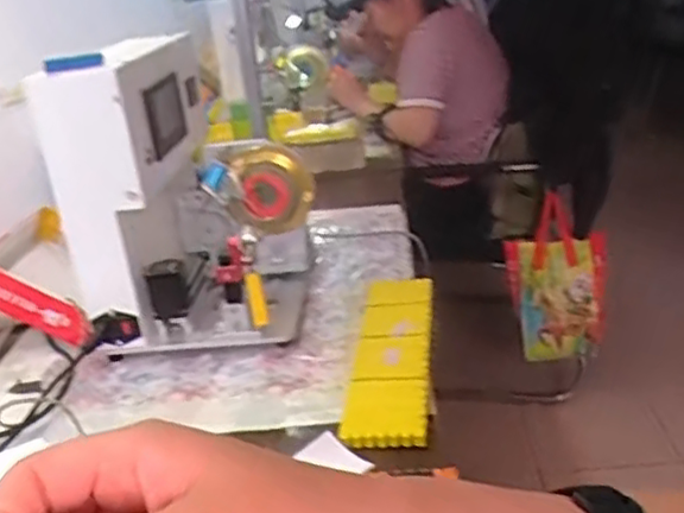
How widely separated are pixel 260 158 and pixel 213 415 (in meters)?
0.37

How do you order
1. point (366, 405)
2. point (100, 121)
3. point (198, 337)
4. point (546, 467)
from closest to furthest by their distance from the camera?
point (366, 405)
point (100, 121)
point (198, 337)
point (546, 467)

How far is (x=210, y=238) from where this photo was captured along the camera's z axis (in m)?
1.06

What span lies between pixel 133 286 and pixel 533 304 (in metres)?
1.03

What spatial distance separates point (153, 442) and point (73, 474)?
28 mm

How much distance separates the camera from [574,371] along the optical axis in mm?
1772

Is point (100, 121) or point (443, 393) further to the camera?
point (443, 393)

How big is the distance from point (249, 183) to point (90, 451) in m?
0.80

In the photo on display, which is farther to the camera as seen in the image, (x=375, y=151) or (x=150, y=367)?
(x=375, y=151)

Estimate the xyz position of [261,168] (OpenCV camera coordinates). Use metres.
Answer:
(-0.107, -0.118, 1.006)

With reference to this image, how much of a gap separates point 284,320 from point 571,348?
82.5cm

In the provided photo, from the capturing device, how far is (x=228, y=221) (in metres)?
1.05

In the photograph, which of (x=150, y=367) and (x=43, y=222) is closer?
(x=150, y=367)

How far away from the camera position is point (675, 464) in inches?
59.40

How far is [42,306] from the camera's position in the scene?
950 millimetres

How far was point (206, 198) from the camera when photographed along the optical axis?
1055 millimetres

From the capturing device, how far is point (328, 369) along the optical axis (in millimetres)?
848

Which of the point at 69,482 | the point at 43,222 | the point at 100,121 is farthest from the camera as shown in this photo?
the point at 43,222

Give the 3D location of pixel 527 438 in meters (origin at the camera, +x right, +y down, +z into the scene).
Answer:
(0.403, 0.395, 1.652)

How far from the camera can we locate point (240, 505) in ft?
0.80

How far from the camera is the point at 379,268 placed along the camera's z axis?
1074 millimetres

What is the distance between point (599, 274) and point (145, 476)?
60.35 inches

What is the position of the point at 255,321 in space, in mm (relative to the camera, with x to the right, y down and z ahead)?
(-99, 74, 870)
